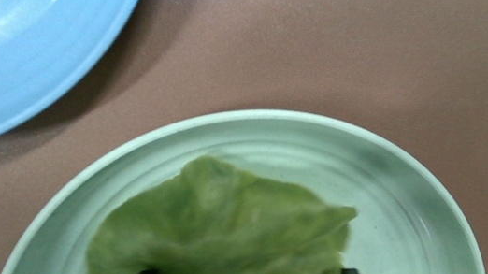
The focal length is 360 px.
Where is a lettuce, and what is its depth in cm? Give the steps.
Position in the image: (244, 247)
Edges: (87, 262), (340, 262)
Size in the image = 340 − 87 = 253 px
True size ≈ 9.9 cm
Depth = focal length × true size / size in the image = 360 × 9.9 / 253 = 14.1 cm
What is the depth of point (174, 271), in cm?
13.8
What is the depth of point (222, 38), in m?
0.146
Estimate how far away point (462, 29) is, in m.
0.159
